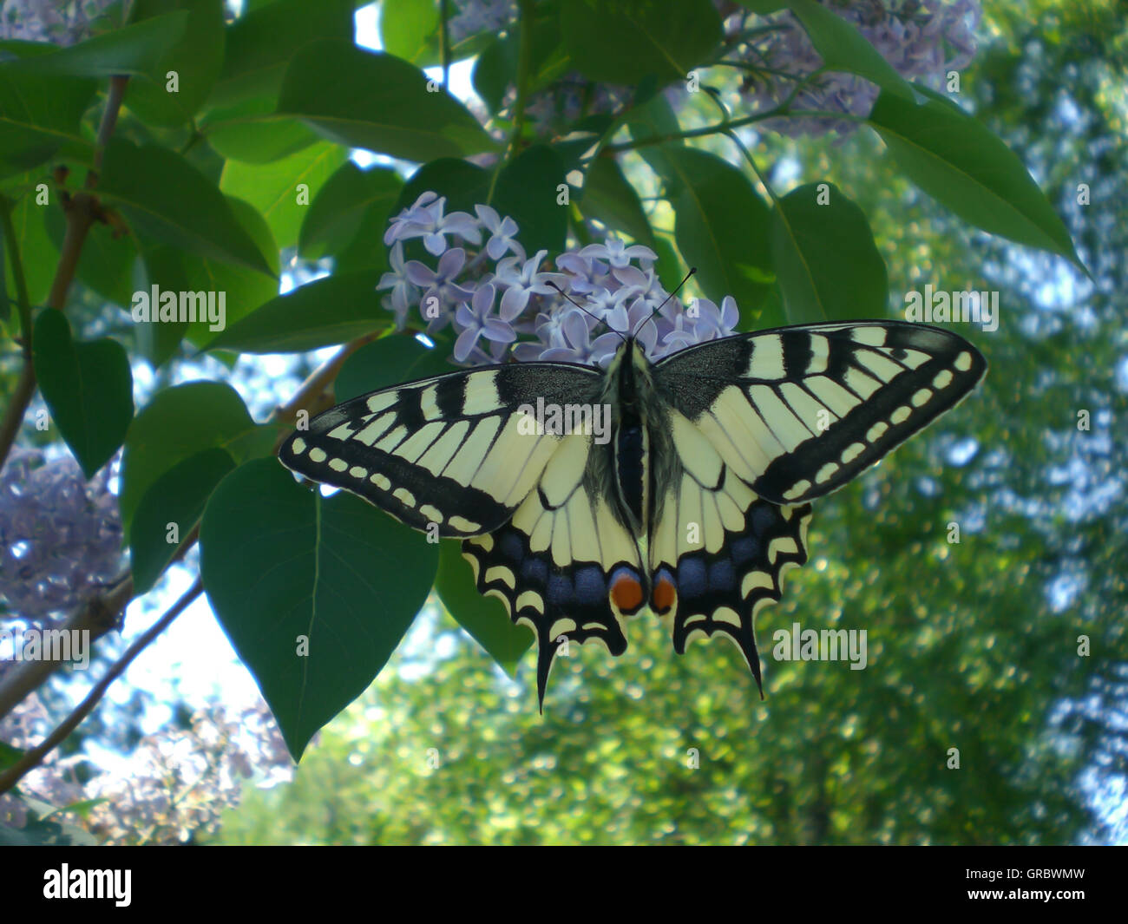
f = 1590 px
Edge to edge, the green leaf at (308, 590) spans 1.0 inches.
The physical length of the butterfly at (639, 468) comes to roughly 3.2 inches.
